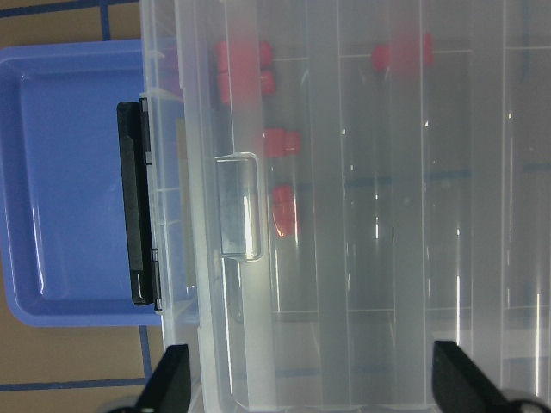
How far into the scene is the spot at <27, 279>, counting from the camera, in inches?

roughly 20.0 inches

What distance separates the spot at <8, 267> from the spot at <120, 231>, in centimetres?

roughly 14.2 centimetres

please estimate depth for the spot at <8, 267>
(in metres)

roughly 0.493 metres

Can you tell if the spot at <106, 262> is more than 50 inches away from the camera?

no

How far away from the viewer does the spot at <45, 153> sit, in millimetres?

roughly 495 millimetres

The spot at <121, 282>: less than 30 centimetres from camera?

no

